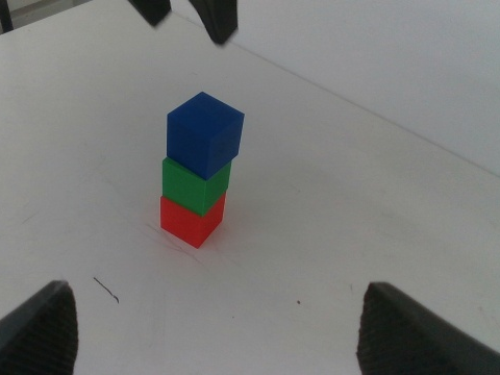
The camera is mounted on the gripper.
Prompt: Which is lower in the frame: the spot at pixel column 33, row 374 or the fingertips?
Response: the spot at pixel column 33, row 374

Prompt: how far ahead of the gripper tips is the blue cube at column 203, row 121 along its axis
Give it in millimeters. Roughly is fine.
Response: approx. 310 mm

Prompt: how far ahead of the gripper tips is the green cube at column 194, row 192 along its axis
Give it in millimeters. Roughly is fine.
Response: approx. 324 mm

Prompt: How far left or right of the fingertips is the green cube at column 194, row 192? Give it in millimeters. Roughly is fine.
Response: 10 mm left

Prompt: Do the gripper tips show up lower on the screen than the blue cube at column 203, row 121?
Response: yes

